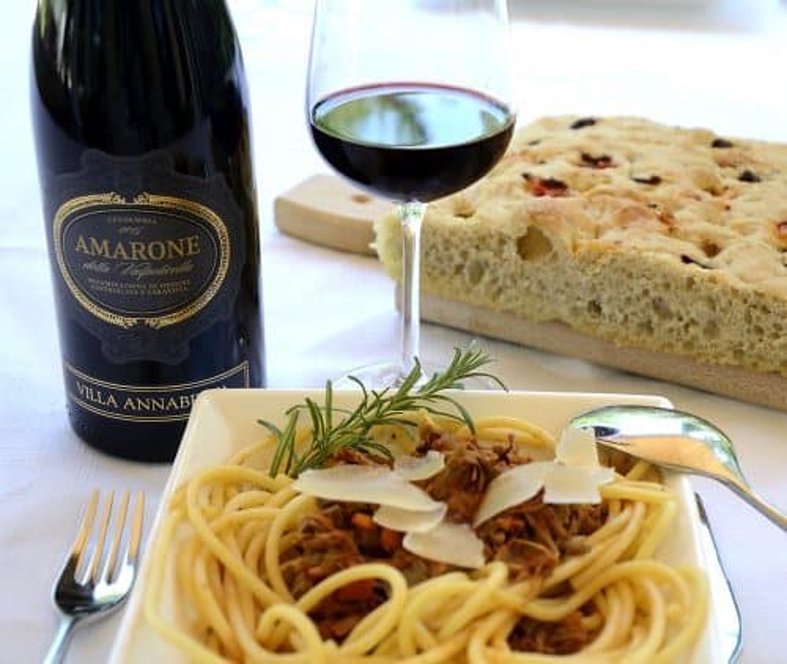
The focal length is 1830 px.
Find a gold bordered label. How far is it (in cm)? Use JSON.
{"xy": [145, 254], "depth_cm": 77.3}
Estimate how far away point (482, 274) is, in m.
0.93
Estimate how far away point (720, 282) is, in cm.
85.9
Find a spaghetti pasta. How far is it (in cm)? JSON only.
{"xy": [405, 608], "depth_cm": 62.2}
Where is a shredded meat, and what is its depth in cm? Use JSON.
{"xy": [461, 496], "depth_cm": 66.1}
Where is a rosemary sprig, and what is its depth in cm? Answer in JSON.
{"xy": [372, 414], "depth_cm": 72.7}
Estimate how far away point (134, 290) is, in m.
0.78
